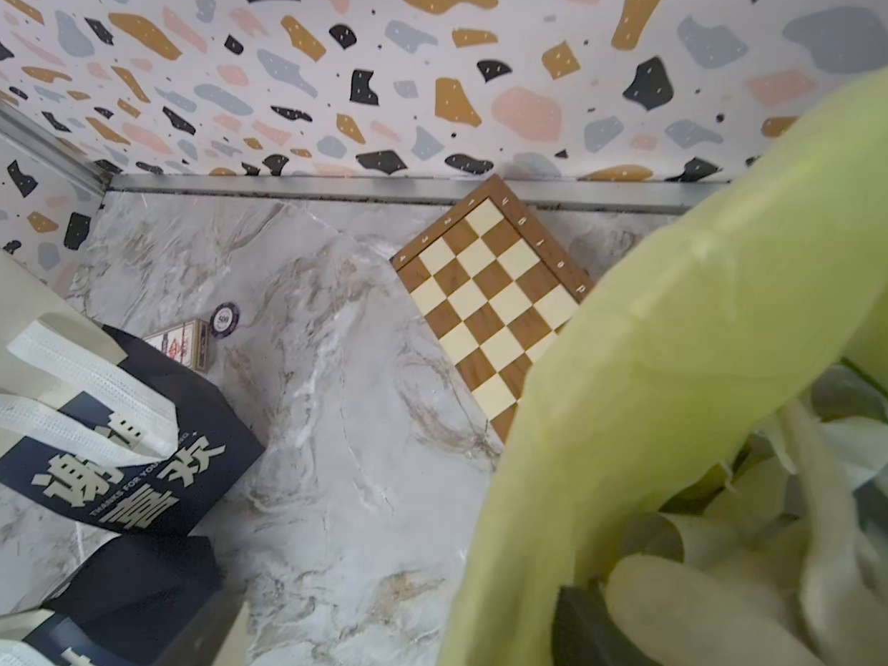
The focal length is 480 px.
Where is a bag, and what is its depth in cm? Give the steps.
Pixel: (31, 393)
Edges: (7, 486), (90, 322)
Apparent size = sqrt((90 - 7)**2 + (486 - 322)**2) = 184 px
Real size ~ 12.6 cm
Depth = focal length * real size / apparent size = 480 * 12.6 / 184 = 32.9 cm
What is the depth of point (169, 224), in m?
0.645
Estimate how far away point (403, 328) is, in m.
0.450
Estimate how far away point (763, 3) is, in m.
0.267
